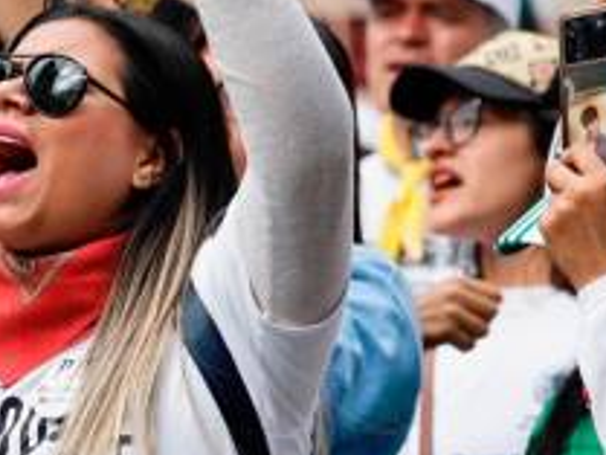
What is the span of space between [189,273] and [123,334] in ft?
0.47

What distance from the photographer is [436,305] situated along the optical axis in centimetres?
604

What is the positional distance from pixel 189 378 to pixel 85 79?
464mm

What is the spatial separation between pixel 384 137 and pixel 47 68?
113 inches

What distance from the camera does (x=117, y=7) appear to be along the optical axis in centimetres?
525

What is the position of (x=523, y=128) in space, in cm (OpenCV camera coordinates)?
(41, -19, 643)

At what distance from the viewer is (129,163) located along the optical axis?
15.7 ft

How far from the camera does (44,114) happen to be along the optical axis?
4715 millimetres

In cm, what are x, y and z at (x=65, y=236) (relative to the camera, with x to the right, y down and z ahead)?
(-33, 1, 474)

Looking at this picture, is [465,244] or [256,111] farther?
[465,244]

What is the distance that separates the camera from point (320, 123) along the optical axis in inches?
174

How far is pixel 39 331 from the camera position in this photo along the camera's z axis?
4704 mm

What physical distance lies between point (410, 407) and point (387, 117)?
2280mm

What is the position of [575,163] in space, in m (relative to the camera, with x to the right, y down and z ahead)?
(0.37, -0.09, 4.64)

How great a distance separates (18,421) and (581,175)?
0.83 meters

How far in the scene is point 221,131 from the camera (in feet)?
16.0

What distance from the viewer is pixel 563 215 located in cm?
462

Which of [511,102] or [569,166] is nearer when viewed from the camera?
[569,166]

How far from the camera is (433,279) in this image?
679 cm

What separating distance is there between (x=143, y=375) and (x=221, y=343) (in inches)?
4.8
